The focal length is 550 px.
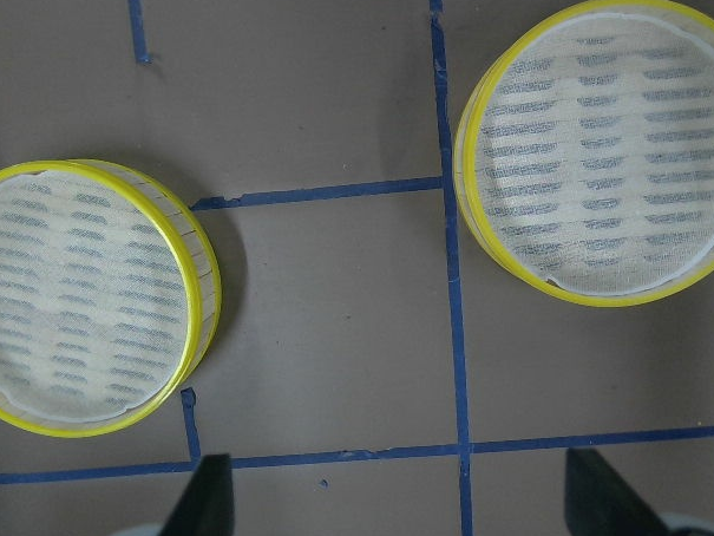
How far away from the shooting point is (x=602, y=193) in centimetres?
42.4

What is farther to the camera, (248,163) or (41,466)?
(41,466)

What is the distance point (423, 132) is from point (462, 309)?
0.501 feet

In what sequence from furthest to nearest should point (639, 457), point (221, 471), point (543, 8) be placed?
point (639, 457)
point (543, 8)
point (221, 471)

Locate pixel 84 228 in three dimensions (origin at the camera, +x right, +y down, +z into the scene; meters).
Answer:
(-0.223, -0.032, 0.448)

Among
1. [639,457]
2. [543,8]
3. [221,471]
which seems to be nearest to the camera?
[221,471]

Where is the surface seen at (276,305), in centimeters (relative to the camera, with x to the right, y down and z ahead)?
(-7.0, 3.2, 47.7)

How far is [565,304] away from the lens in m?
0.47

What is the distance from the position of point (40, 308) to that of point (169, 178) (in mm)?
154

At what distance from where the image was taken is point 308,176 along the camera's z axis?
458 millimetres

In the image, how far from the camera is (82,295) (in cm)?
45.8

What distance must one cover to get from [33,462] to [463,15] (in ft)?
1.80

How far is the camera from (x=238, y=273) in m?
0.47

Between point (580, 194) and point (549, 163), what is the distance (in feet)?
0.11

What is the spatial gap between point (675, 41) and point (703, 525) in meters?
0.42

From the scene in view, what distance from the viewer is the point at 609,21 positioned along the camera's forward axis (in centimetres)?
39.9

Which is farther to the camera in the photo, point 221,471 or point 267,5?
point 267,5

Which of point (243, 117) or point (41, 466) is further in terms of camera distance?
point (41, 466)

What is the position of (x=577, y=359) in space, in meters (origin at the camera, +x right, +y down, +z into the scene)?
(0.190, 0.079, 0.475)

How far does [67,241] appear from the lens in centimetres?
45.1

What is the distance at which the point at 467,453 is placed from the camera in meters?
0.49

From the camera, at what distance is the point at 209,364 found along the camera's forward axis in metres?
0.49

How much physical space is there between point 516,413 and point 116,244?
0.37 meters
